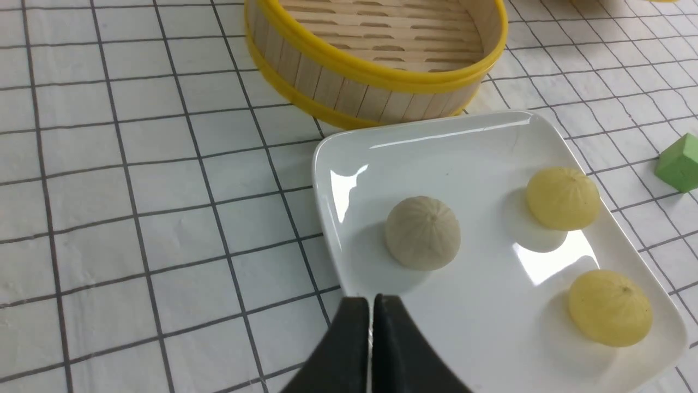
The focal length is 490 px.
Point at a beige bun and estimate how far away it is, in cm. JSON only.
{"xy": [423, 233], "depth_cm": 31.3}
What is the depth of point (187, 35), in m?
0.406
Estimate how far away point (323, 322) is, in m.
0.310
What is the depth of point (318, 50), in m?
0.350
